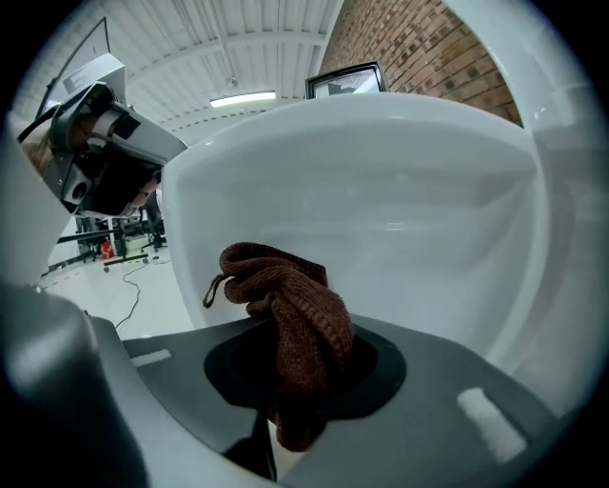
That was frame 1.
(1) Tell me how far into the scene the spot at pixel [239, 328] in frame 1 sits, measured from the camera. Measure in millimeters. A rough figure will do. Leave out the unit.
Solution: 67
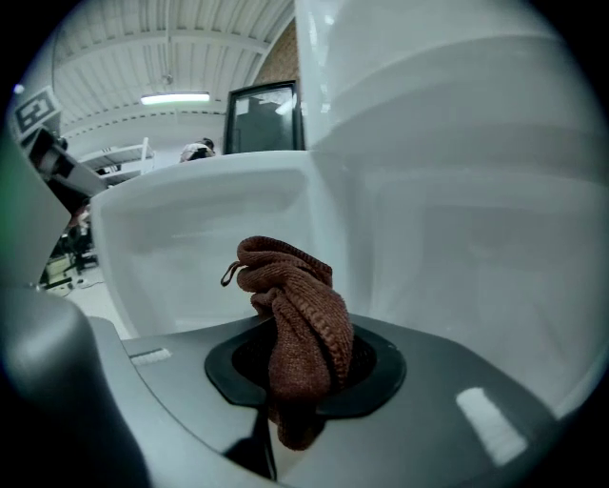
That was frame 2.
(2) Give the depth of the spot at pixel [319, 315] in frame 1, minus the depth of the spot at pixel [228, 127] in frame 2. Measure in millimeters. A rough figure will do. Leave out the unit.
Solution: -466
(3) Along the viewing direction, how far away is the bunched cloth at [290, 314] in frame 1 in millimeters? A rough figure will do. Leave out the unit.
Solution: 73
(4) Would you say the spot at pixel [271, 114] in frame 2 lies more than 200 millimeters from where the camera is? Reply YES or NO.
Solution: YES
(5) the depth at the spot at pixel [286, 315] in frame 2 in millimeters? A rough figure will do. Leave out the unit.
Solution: 73
